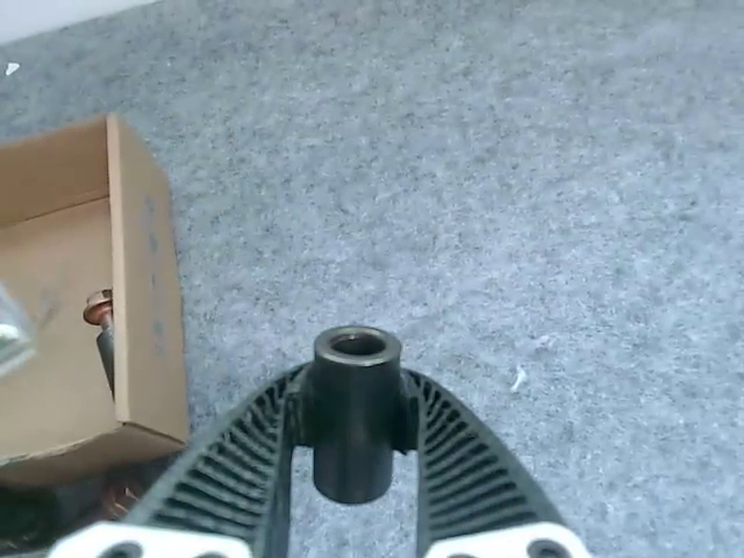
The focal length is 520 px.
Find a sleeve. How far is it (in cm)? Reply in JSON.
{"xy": [353, 437], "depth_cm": 11.0}
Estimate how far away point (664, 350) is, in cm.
21.9
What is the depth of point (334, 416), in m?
0.109
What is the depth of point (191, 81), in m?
0.332
